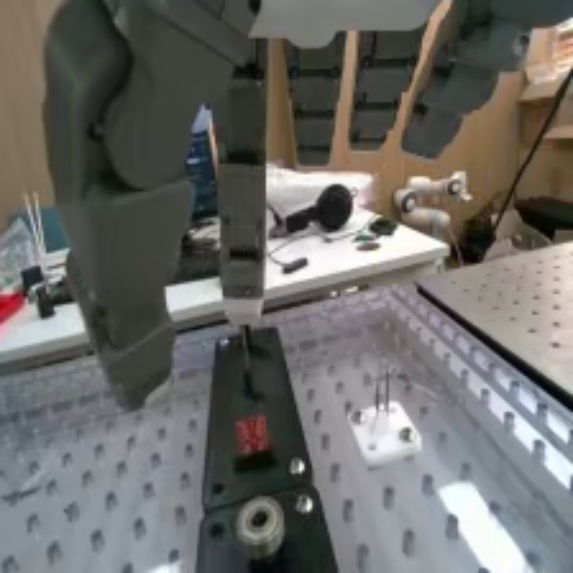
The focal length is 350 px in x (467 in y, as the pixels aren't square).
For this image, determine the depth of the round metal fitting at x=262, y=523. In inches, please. Looks like 7.1 inches.
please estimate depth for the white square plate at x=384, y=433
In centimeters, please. Approximately 23.6 centimeters.
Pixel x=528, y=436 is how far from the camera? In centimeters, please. Around 22.4 centimeters.
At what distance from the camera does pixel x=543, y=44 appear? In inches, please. Somewhere near 109.3 inches.
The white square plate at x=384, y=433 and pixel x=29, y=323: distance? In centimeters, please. Estimated: 84.4 centimeters.
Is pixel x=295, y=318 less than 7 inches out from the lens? nope
